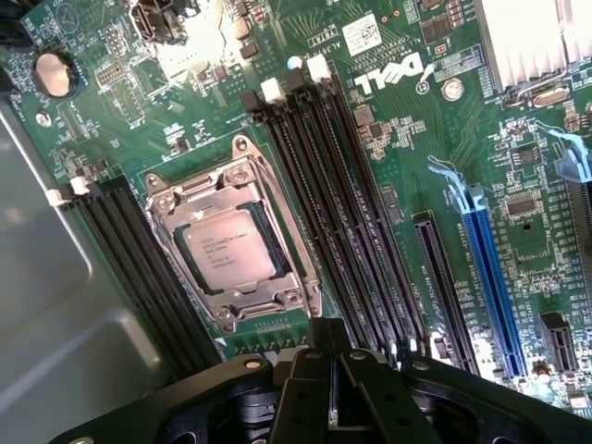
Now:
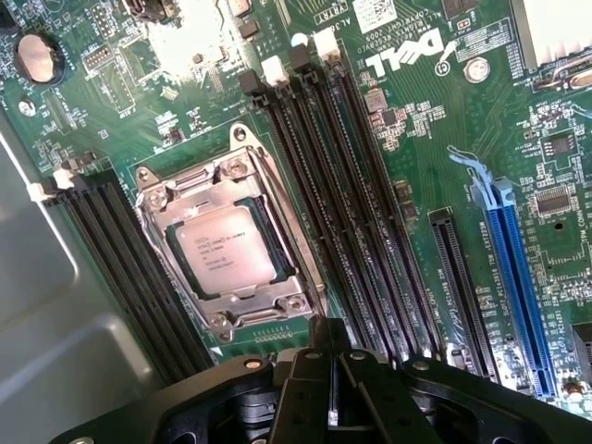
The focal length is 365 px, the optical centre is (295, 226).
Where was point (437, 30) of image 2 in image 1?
[417, 53]
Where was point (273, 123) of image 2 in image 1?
[271, 135]
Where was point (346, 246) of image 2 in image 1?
[338, 245]
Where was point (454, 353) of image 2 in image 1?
[437, 341]
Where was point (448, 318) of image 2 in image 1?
[431, 309]
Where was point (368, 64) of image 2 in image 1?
[357, 83]
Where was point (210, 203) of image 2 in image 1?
[214, 208]
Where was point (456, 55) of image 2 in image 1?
[434, 76]
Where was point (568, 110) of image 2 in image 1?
[532, 125]
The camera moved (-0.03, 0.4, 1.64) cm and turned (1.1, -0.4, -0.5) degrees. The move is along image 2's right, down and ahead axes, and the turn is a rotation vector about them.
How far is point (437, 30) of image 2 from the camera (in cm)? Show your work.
In image 1: (417, 53)
Lens distortion: small
With the camera's turn undone = (417, 53) rotated by (-1.1, 0.4, 0.5) degrees = (420, 62)
Shift in y = 62 - 30 = 32 px
Pixels from centre = 62 - 226 = -164 px
Depth = (focal length × move down - pixels from centre × move ahead) / shift = (365 × 0.4 - (-164) × 1.64) / 32 = (146 - (-268.96)) / 32 = 414.96 / 32 = 13.0 cm
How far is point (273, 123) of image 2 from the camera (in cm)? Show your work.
In image 1: (271, 135)
Lens distortion: small
With the camera's turn undone = (271, 135) rotated by (-1.1, 0.4, 0.5) degrees = (274, 142)
Shift in y = 142 - 123 = 19 px
Pixels from centre = 142 - 226 = -84 px
Depth = (focal length × move down - pixels from centre × move ahead) / shift = (365 × 0.4 - (-84) × 1.64) / 19 = (146 - (-137.76)) / 19 = 283.76 / 19 = 14.9 cm
